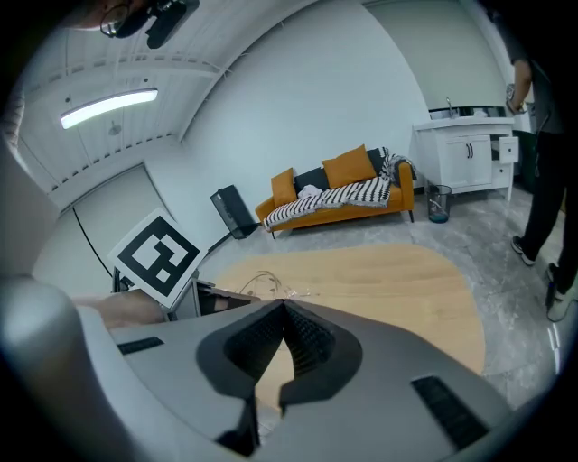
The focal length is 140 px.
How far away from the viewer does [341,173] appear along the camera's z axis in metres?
1.356

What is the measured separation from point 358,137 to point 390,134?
36.4 cm

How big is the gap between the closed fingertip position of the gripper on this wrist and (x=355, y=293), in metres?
0.300

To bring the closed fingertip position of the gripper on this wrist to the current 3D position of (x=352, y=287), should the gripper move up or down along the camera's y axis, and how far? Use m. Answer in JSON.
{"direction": "down", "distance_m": 0.091}

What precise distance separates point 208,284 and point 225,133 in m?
2.704

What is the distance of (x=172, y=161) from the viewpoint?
230.1 centimetres

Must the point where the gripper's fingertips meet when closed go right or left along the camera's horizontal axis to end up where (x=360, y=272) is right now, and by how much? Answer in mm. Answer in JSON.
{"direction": "right", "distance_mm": 228}

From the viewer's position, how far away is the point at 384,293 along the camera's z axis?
0.904ft

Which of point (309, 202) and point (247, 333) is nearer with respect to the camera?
point (247, 333)

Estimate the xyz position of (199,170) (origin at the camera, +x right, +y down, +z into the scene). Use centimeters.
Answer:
(-199.8, -149.8, 269.8)

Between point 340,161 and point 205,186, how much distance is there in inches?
117.84

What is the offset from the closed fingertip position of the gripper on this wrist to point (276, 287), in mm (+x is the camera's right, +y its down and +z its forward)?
(-24, 136, 363)

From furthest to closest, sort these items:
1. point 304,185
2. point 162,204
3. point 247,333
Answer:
point 162,204 > point 304,185 > point 247,333

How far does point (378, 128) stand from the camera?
1086 millimetres

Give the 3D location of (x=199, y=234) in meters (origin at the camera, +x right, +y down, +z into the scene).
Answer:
(-1.909, -0.009, 2.745)

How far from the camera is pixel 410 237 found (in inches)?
33.81

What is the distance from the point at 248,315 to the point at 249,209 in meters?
2.787

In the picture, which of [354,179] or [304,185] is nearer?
[354,179]

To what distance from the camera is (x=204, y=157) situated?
2419 mm

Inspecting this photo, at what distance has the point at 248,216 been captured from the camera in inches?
108.58

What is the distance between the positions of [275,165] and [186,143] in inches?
95.64

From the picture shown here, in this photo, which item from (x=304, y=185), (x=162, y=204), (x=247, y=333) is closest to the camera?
(x=247, y=333)

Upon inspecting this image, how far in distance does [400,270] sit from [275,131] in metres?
2.040

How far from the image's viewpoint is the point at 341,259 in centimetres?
44.3

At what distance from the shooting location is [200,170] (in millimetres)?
2684

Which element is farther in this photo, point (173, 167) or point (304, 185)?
point (173, 167)

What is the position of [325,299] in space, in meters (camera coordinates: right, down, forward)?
(0.110, 0.177, 0.346)
